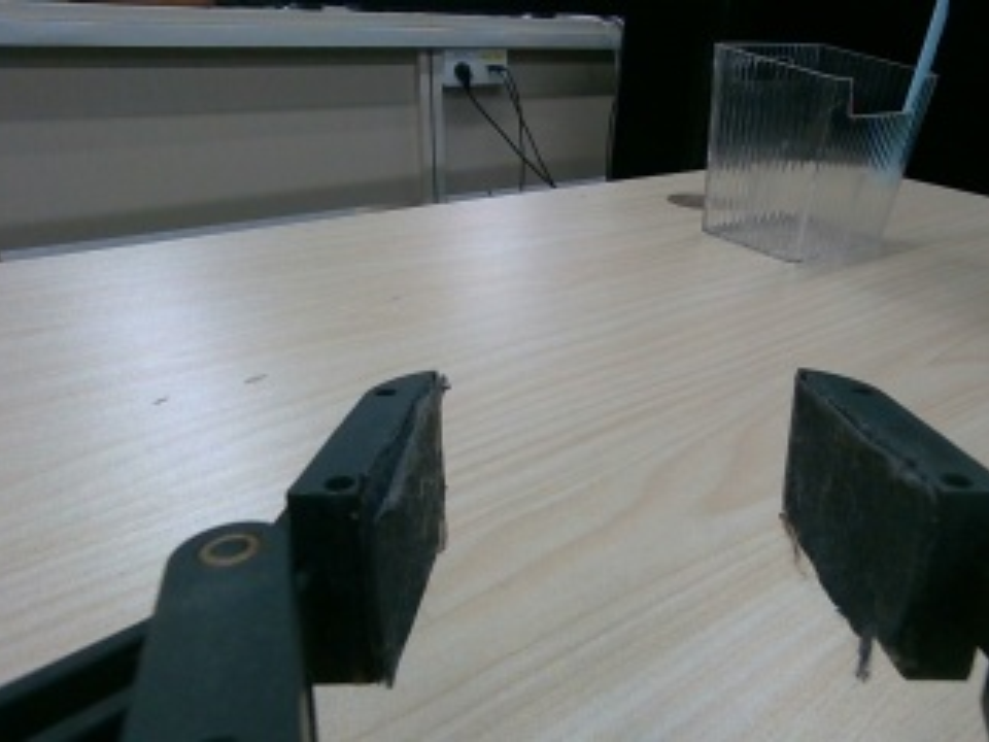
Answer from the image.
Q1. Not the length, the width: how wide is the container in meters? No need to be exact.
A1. 0.12 m

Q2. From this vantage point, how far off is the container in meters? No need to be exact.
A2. 0.37 m

